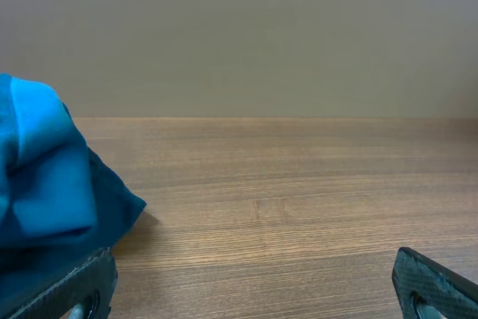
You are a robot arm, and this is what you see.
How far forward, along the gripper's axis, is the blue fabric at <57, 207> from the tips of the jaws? Roughly 9.3 centimeters ahead of the tips.
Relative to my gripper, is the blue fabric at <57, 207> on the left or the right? Hmm, left.
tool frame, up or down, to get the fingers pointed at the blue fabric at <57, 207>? Go down.
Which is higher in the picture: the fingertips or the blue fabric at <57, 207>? The blue fabric at <57, 207> is higher in the picture.
